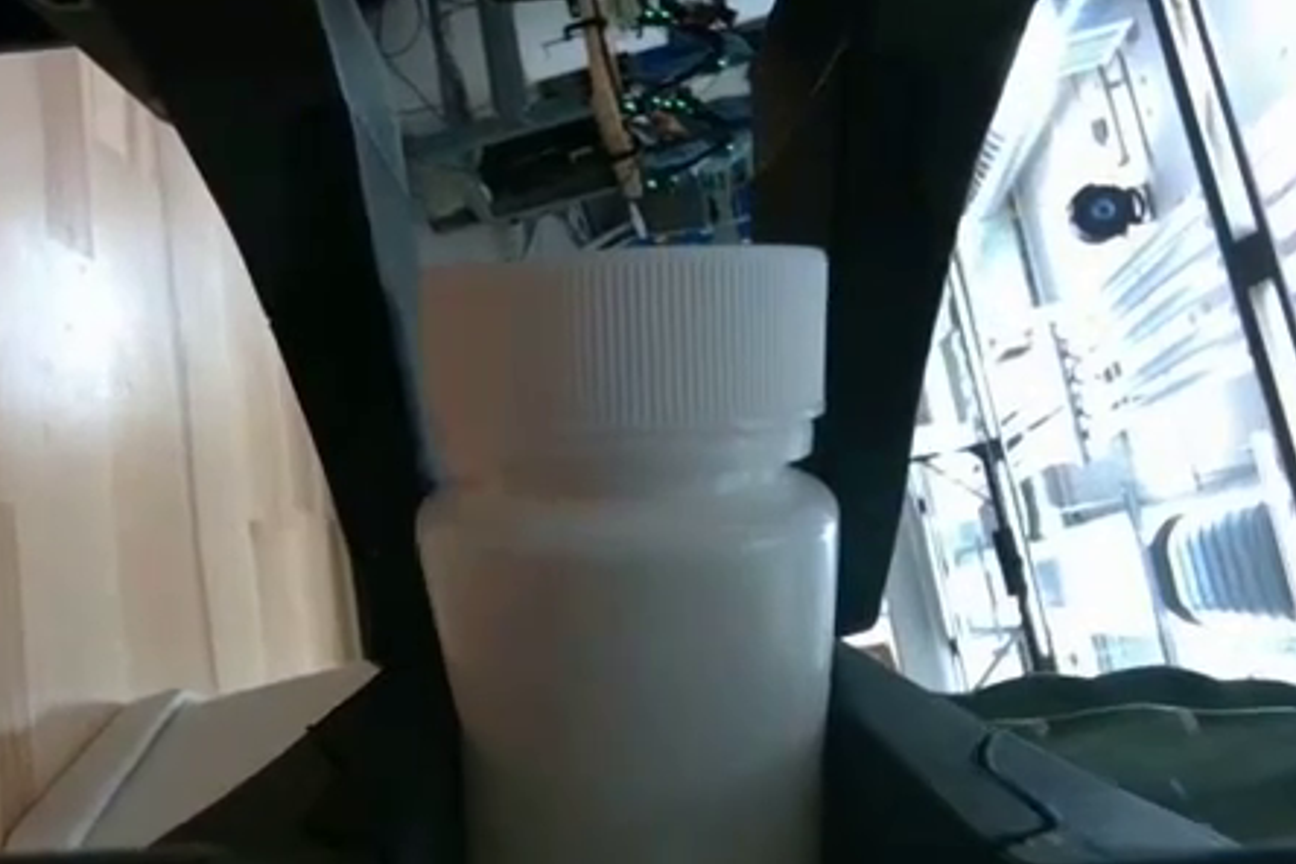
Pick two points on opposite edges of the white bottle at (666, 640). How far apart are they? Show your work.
Physical span ≈ 3.3 cm
Edges: (442, 640), (833, 640)
Span in the image = 833 − 442 = 391 px
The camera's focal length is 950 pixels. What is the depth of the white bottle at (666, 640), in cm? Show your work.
Depth = focal length × physical span / span in the image = 950 × 3.3 / 391 = 8.0 cm
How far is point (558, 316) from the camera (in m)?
0.072
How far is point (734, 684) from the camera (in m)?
0.075
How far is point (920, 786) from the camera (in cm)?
6.8
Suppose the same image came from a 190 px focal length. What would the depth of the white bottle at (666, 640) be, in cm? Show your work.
Depth = focal length × physical span / span in the image = 190 × 3.3 / 391 = 1.6 cm
